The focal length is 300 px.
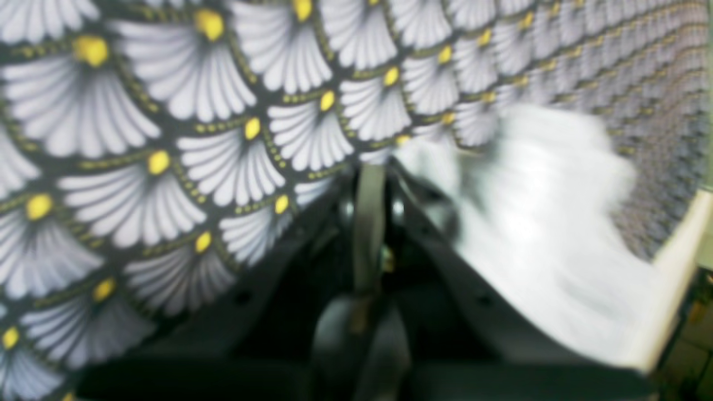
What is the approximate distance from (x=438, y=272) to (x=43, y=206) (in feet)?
0.335

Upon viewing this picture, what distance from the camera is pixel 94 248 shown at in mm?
86

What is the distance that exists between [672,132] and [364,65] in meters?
0.415

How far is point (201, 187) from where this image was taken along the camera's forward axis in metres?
0.096

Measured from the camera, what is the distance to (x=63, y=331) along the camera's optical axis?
8.7 cm

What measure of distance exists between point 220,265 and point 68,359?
0.049m

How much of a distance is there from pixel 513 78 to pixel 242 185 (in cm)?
14.9

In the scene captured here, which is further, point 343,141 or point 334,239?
point 343,141

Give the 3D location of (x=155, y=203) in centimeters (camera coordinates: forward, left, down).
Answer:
(9.0, 6.2, 0.0)

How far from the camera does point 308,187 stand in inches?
4.51

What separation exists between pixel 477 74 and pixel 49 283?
0.178m

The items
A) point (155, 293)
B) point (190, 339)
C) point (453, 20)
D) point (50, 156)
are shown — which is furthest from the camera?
point (453, 20)

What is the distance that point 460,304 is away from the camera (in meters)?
0.063

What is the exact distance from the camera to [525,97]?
0.564ft

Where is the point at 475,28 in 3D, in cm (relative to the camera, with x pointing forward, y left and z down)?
(13.9, -5.2, -8.1)

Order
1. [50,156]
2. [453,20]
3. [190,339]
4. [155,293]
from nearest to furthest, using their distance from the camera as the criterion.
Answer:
[190,339]
[50,156]
[155,293]
[453,20]

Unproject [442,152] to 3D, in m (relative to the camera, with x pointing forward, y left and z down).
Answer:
(0.131, -0.034, -0.022)

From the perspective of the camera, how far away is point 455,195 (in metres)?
0.129

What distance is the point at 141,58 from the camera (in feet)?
0.261

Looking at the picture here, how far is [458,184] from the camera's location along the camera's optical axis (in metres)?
0.129

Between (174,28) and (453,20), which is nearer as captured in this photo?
(174,28)

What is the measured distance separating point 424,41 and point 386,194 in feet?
0.230
